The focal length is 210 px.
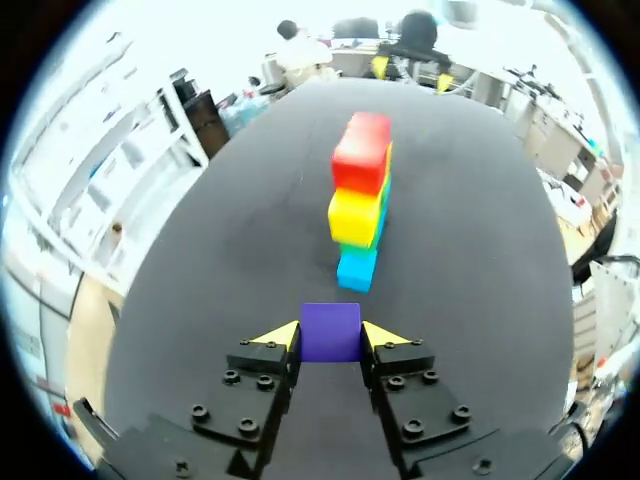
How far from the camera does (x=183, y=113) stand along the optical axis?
98.0 cm

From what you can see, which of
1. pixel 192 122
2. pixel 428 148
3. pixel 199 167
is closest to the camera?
pixel 428 148

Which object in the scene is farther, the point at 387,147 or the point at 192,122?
the point at 192,122

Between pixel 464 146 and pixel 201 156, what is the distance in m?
1.67

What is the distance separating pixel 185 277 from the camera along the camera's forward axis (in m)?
0.22

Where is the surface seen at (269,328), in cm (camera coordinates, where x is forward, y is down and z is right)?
(18.7, 8.1, -5.9)

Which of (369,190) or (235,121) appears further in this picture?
(235,121)

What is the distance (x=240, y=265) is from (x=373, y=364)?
0.640ft

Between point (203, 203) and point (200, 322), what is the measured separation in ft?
0.62

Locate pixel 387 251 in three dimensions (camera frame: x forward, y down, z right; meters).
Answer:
(0.218, 0.007, 0.061)

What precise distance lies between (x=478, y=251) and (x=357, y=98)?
0.46 metres

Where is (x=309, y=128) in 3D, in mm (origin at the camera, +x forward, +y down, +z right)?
(369, -229, -40)

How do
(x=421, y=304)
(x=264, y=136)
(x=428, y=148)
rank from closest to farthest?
(x=421, y=304), (x=428, y=148), (x=264, y=136)

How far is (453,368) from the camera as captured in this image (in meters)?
0.15

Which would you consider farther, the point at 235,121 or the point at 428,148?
the point at 235,121

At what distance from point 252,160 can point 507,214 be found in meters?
0.42

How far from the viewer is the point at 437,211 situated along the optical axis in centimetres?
23.8

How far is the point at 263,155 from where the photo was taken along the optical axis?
33.5cm

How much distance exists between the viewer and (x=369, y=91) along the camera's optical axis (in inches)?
18.52

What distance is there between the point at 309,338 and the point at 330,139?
33.3 cm

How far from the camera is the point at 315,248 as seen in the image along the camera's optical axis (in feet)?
0.75

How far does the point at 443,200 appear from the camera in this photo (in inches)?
9.71

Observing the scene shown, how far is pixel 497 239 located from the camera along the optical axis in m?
0.21
